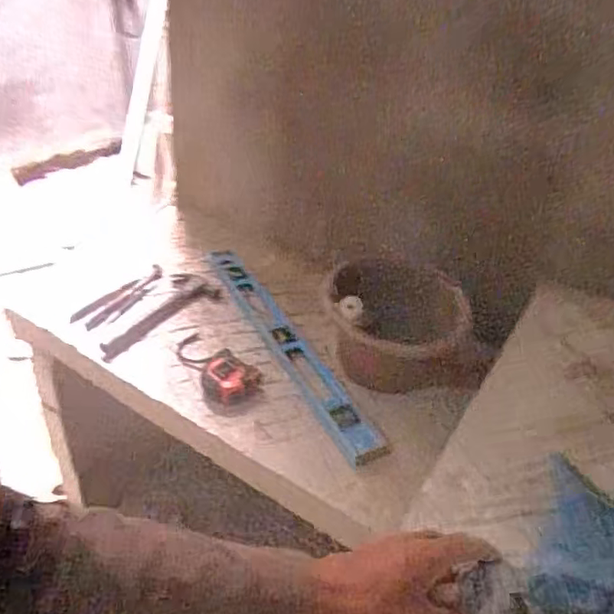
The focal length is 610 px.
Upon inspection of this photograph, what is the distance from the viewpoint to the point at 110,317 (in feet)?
4.02

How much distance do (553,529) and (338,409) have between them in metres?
0.45

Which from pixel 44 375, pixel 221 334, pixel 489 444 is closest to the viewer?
pixel 489 444

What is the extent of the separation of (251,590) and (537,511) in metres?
0.41

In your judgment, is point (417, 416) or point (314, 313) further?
point (314, 313)

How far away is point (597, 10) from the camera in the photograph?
29.35 inches

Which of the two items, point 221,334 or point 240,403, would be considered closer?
point 240,403

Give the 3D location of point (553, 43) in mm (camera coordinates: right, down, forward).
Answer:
(332, -355, 815)

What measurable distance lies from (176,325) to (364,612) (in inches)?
33.46

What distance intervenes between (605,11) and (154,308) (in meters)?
0.94

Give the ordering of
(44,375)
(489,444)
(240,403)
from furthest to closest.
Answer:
(44,375) → (240,403) → (489,444)

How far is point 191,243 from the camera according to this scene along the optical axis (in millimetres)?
1529

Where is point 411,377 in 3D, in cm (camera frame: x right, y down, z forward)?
(18.9, 12.7, 109.6)

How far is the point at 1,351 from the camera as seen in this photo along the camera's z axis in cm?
230.2

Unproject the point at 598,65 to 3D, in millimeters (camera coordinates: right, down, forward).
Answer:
(402, -333, 837)

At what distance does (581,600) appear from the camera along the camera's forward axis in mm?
575

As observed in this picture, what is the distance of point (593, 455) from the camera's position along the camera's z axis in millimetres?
776

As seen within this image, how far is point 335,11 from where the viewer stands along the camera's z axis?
98.4 centimetres

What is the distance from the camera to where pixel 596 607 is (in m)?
0.57

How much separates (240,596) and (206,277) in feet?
3.28

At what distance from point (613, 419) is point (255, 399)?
0.57 m

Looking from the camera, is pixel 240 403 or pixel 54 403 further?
pixel 54 403

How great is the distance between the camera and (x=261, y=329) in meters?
1.23
